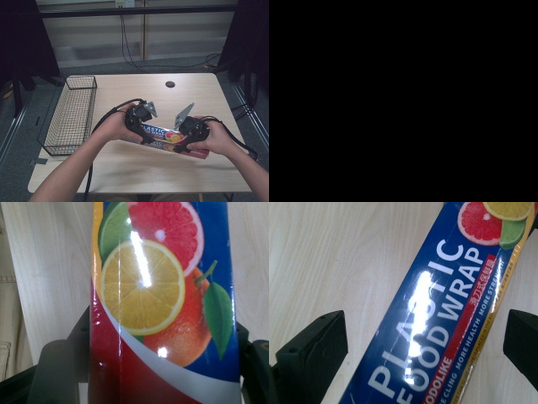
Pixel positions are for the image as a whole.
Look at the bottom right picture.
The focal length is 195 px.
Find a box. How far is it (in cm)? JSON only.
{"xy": [432, 324], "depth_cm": 9.6}
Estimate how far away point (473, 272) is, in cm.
10.0
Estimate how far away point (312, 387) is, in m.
0.07
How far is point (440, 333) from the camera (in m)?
0.10
